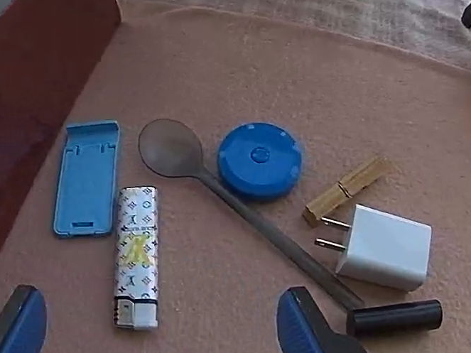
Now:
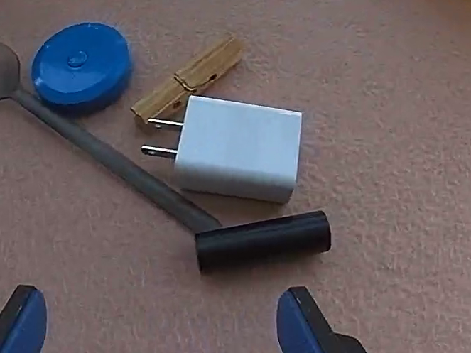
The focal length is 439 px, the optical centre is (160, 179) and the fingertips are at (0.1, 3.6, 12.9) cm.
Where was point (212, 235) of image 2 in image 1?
[360, 313]
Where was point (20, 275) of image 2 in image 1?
[202, 331]
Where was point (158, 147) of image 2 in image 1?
[327, 240]
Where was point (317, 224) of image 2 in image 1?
[433, 309]
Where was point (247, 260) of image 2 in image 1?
[380, 333]
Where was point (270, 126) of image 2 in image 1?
[410, 234]
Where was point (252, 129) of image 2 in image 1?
[398, 235]
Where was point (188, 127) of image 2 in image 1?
[355, 230]
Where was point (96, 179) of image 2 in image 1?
[271, 259]
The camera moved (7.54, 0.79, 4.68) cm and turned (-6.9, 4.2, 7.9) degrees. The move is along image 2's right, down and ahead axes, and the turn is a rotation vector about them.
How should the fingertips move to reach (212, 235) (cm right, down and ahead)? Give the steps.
In image 1: (360, 313)
Lens distortion: too large to triangulate
Depth: about 16.4 cm
Right of the camera = (x - centre x) * depth / focal length = (212 - 160) * 16.4 / 439 = 1.9 cm
Down from the camera = (y - centre y) * depth / focal length = (235 - 179) * 16.4 / 439 = 2.1 cm
Offset = (right, down, depth) - fingertips = (1.9, 2.1, 16.4) - (0.1, 3.6, 12.9) = (1.8, -1.5, 3.5) cm
Would the fingertips close on that exact spot? no
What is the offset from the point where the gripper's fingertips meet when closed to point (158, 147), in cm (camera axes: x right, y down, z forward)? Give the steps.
In image 1: (327, 240)
Lens distortion: too large to triangulate
Depth: about 19.5 cm
Right of the camera = (x - centre x) * depth / focal length = (158 - 160) * 19.5 / 439 = -0.1 cm
Down from the camera = (y - centre y) * depth / focal length = (147 - 179) * 19.5 / 439 = -1.4 cm
Offset = (right, down, depth) - fingertips = (-0.1, -1.4, 19.5) - (0.1, 3.6, 12.9) = (-0.2, -5.0, 6.6) cm
Would the fingertips close on that exact spot? no
